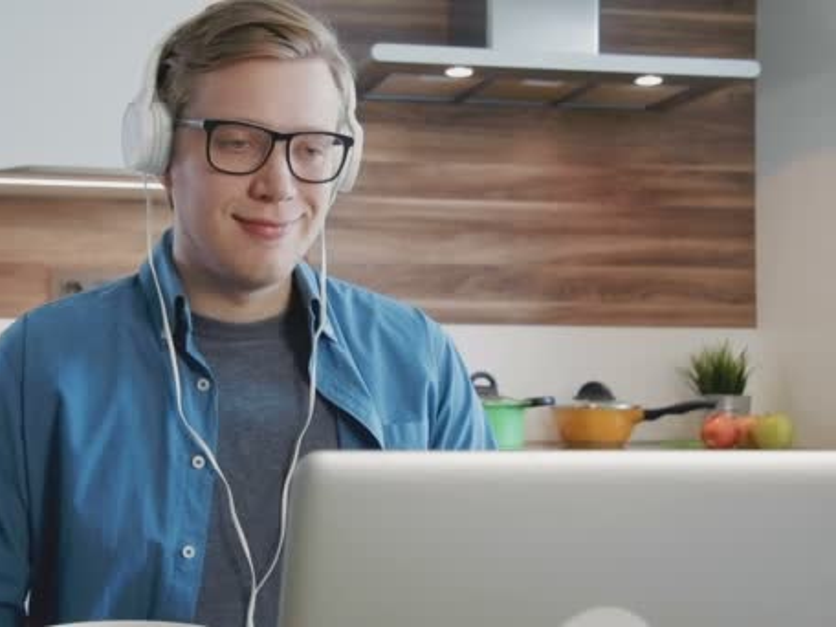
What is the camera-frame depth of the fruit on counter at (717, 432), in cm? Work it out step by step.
Edge pixels: (699, 434), (739, 434)
Real size across the line of sight ≈ 9.2 cm
Size in pixels = 739 - 699 = 40 px
Focal length ≈ 1450 px
Depth = focal length × real size / size in pixels = 1450 × 9.2 / 40 = 333.5 cm
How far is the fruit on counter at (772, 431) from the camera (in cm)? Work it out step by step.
Edge pixels: (750, 431), (794, 431)
Real size across the line of sight ≈ 10.0 cm
Size in pixels = 794 - 750 = 44 px
Depth = focal length × real size / size in pixels = 1450 × 10.0 / 44 = 329.5 cm
